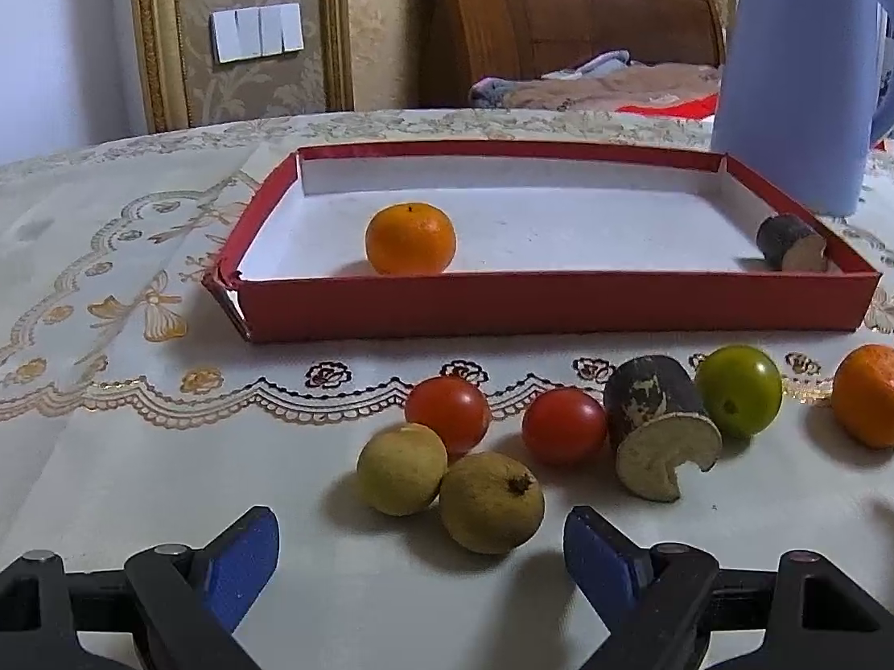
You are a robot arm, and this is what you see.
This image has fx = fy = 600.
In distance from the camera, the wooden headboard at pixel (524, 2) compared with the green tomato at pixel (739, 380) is farther.
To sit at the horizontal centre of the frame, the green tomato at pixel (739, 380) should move left.
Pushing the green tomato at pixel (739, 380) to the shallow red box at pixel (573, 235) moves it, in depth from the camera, farther
